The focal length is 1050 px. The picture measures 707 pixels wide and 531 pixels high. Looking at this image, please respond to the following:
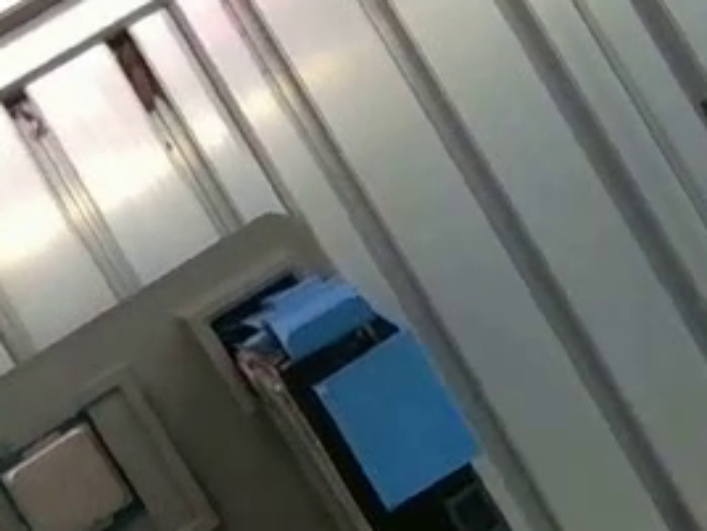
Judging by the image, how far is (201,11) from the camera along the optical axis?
0.35 metres

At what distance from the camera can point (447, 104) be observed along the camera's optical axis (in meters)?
0.36

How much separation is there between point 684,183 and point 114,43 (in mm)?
198

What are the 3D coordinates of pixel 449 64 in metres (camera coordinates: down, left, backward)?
(-0.067, -0.031, -0.361)

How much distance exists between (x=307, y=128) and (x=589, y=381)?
12.7 cm

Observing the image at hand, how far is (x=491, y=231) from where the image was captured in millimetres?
362

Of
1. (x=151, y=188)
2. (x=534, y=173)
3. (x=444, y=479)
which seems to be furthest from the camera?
(x=534, y=173)

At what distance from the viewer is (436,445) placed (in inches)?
7.58

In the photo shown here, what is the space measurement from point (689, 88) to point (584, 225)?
2.44 inches

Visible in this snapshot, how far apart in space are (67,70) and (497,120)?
145 mm

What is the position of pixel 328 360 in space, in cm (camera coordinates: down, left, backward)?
(1.7, 0.5, -19.3)

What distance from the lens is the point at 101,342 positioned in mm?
329

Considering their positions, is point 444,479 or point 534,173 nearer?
point 444,479

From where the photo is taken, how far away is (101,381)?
0.32 m

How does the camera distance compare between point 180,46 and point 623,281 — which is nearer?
point 180,46

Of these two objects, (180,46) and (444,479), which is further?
(180,46)

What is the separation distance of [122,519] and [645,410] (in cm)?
17.7

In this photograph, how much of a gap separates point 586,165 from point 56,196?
7.00 inches

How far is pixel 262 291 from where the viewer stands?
0.30 metres

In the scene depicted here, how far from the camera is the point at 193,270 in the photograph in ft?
1.10

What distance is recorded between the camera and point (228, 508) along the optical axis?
0.33m

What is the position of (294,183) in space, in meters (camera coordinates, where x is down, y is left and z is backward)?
(-0.027, 0.020, -0.350)

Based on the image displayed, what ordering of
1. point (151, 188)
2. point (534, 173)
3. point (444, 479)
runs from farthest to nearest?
point (534, 173)
point (151, 188)
point (444, 479)
